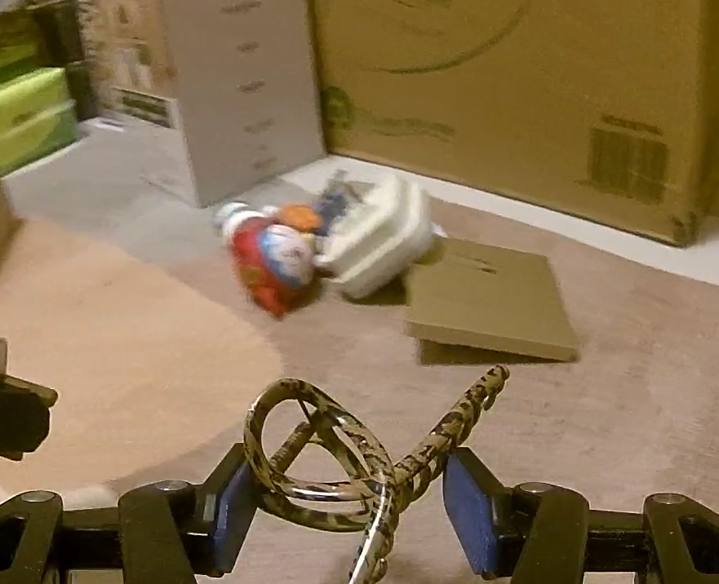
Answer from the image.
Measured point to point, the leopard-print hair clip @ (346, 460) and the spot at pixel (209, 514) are 4.7 cm apart.
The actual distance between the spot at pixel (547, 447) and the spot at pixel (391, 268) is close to 12.9 cm.
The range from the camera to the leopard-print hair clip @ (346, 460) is 13.7 cm.
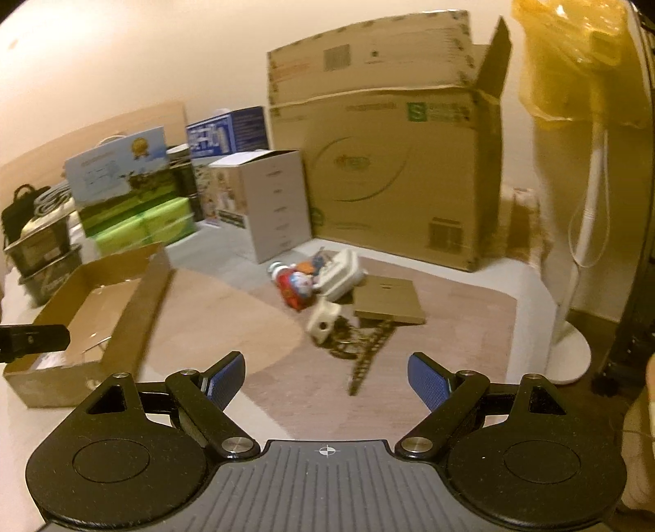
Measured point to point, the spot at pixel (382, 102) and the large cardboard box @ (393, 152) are 7.7 cm apart.
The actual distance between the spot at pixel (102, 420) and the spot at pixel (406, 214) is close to 46.1 cm.
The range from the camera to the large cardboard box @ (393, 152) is 41.5 cm.
